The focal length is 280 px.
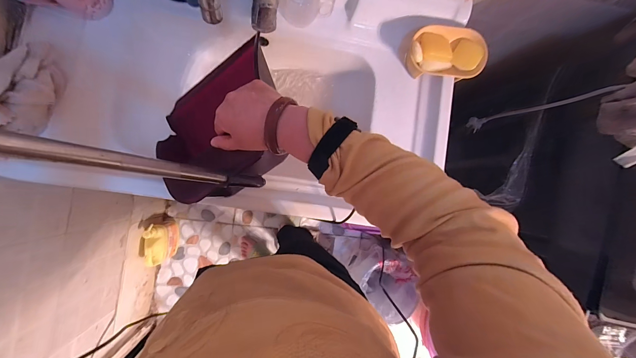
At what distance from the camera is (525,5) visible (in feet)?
2.000

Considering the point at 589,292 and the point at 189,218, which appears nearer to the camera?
the point at 589,292

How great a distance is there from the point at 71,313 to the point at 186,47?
2.393ft

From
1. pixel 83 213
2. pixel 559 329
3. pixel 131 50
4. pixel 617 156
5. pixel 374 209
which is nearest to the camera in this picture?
pixel 559 329

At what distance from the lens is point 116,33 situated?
0.540 m

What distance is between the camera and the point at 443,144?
566 mm

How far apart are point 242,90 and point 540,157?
0.580m

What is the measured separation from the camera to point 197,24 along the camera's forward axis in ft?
2.003

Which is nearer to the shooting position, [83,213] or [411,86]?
[411,86]

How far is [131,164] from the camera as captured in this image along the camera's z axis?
10.57 inches

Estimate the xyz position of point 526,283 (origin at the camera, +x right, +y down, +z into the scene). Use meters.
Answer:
(0.142, 0.071, 0.192)

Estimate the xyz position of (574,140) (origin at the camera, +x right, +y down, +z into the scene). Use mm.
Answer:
(451, -68, 496)

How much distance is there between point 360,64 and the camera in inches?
23.80

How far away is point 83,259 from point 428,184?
90.2 cm

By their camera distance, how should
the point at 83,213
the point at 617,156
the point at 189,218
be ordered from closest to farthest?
1. the point at 617,156
2. the point at 83,213
3. the point at 189,218

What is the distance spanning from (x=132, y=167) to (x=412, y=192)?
266 mm

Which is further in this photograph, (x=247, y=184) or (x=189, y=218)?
(x=189, y=218)

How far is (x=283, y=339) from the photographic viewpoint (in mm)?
183

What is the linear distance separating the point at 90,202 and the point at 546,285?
942mm

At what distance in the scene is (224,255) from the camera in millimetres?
1284

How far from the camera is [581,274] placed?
0.472 m

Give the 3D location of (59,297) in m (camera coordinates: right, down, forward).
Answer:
(-0.625, 0.287, 0.683)

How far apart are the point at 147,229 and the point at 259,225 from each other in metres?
0.445
